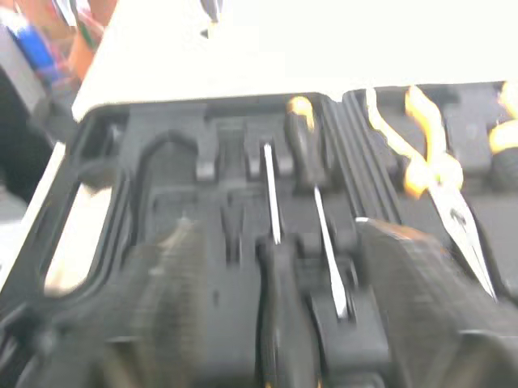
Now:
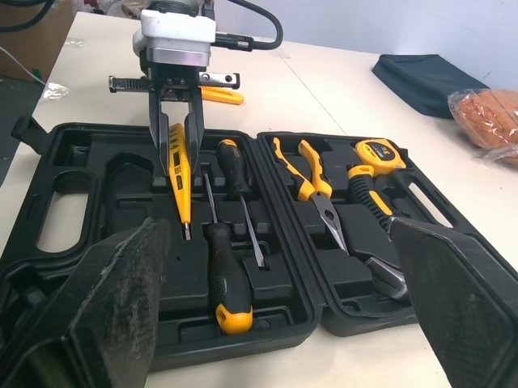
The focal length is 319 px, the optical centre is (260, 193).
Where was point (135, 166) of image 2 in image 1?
[178, 148]
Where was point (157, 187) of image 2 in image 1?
[202, 176]
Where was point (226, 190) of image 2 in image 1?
[294, 176]
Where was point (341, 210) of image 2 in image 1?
[480, 209]
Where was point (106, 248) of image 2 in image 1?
on the gripper
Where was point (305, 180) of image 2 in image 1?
[416, 156]
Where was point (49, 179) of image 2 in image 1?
[71, 177]
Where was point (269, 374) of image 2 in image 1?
out of view
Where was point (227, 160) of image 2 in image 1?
[297, 132]
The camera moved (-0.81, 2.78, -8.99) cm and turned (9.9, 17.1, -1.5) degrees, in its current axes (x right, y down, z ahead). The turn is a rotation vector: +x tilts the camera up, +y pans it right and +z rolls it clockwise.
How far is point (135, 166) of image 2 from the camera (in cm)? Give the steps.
In image 1: (178, 148)
Lens distortion: small
Corrected for the turn = (178, 148) rotated by (-9.9, -17.1, 1.5) degrees = (67, 198)
Shift in x = 67 - 135 = -68 px
Pixels from centre = 67 - 260 = -193 px
Depth = (focal length × move right - pixels from centre × move ahead) / shift = (319 × (-0.81) - (-193) × (-8.99)) / (-68) = (-258.39 - 1735.07) / (-68) = -1993.46 / (-68) = 29.3 cm
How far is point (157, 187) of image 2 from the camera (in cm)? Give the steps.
In image 1: (202, 176)
Lens distortion: small
Corrected for the turn = (202, 176) rotated by (-9.9, -17.1, 1.5) degrees = (93, 230)
Shift in x = 93 - 157 = -64 px
Pixels from centre = 93 - 260 = -167 px
Depth = (focal length × move right - pixels from centre × move ahead) / shift = (319 × (-0.81) - (-167) × (-8.99)) / (-64) = (-258.39 - 1501.33) / (-64) = -1759.72 / (-64) = 27.5 cm
